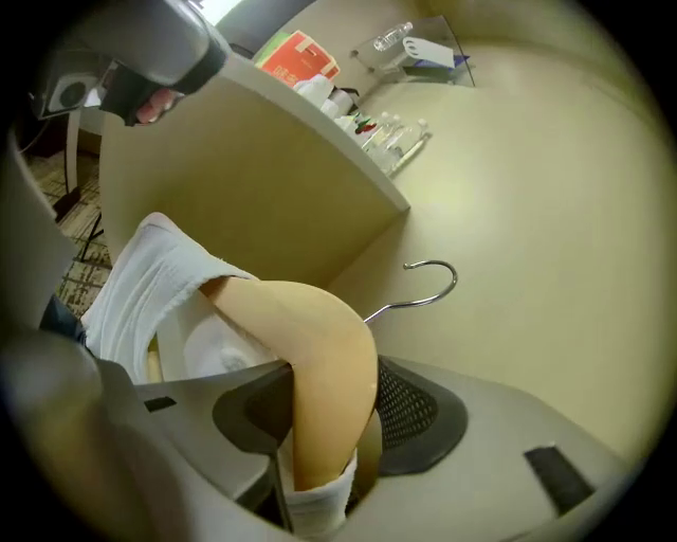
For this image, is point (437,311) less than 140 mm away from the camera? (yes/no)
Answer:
no
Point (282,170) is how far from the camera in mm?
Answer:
about 206 mm
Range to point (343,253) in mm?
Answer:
about 414 mm
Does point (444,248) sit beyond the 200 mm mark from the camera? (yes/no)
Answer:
yes
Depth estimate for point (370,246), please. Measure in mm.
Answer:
about 419 mm
